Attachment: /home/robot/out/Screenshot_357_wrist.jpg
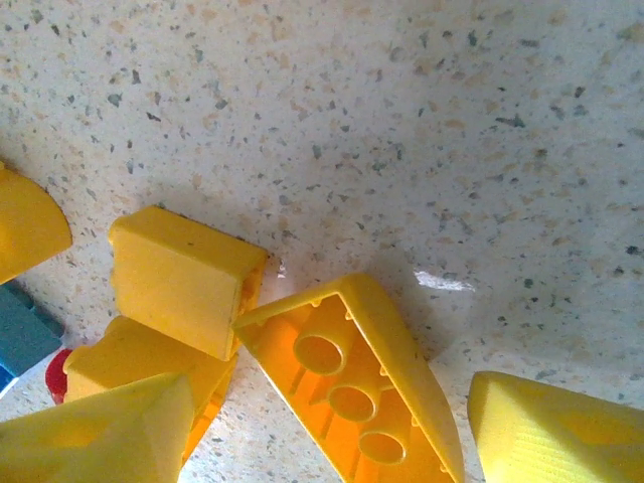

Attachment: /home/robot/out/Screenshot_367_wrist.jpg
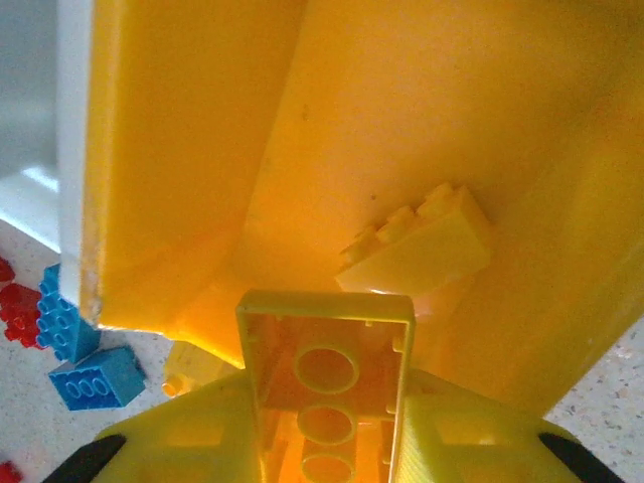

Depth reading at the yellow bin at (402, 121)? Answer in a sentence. The z-distance from the camera to the yellow bin at (402, 121) is 13.6 cm.
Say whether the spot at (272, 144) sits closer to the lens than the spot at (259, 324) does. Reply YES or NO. NO
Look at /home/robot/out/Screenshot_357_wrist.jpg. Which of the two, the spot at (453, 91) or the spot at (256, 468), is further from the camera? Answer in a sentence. Between the spot at (453, 91) and the spot at (256, 468), the more distant from the lens is the spot at (256, 468).
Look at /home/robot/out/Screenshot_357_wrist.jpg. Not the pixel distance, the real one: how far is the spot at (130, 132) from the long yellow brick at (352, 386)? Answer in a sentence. The vector from the spot at (130, 132) to the long yellow brick at (352, 386) has a length of 8.9 cm.
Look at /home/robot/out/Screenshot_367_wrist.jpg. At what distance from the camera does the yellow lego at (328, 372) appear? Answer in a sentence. The z-distance from the camera to the yellow lego at (328, 372) is 8.3 cm.
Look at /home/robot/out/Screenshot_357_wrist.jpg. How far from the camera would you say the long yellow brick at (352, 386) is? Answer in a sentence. The long yellow brick at (352, 386) appears at a camera distance of 9.3 cm.
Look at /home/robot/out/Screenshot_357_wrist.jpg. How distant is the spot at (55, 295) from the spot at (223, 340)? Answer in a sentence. The spot at (55, 295) lies at a distance from the spot at (223, 340) of about 8.5 cm.
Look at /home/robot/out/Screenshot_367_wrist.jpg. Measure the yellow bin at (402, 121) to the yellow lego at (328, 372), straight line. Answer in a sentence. The actual distance between the yellow bin at (402, 121) and the yellow lego at (328, 372) is close to 9.1 cm.
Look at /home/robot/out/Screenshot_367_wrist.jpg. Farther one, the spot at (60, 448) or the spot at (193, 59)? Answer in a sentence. Depth comparison of the spot at (60, 448) and the spot at (193, 59): the farther is the spot at (60, 448).
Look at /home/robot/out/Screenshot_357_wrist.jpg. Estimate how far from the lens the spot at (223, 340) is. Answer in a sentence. The spot at (223, 340) appears at a camera distance of 10.8 cm.
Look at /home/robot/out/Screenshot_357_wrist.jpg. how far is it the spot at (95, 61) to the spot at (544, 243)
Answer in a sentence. The distance of the spot at (95, 61) from the spot at (544, 243) is about 11.8 cm.
